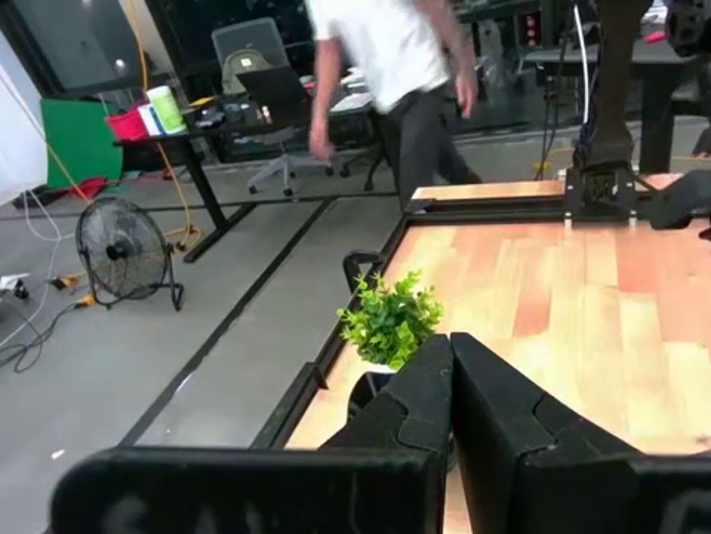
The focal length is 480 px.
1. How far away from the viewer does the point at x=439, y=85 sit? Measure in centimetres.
160.6
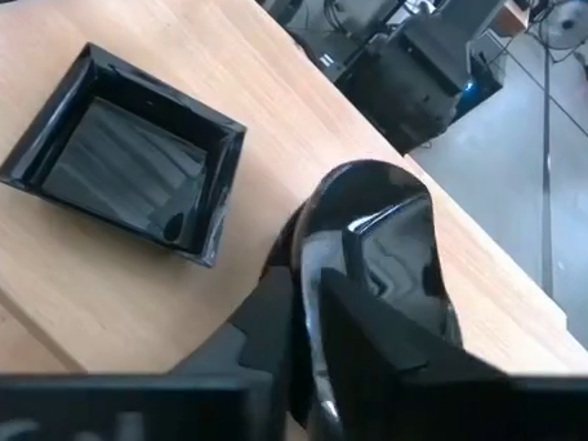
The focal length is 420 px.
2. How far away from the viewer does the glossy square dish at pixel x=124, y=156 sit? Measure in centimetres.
13.4
